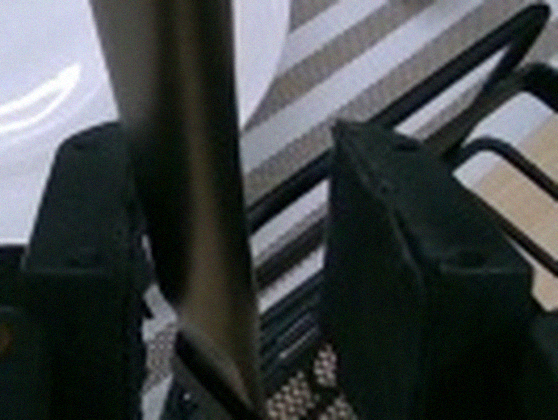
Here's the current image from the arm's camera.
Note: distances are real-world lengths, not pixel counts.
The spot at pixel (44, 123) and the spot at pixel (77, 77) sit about 21 millimeters from each other.
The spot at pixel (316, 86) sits 315 millimeters from the camera.
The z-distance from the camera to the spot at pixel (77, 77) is 288 millimeters.
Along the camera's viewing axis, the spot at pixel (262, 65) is 269 millimeters out.
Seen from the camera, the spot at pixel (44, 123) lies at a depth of 276 millimeters.
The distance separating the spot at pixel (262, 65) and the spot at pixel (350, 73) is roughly 60 millimeters.
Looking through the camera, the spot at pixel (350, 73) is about 322 millimeters away.
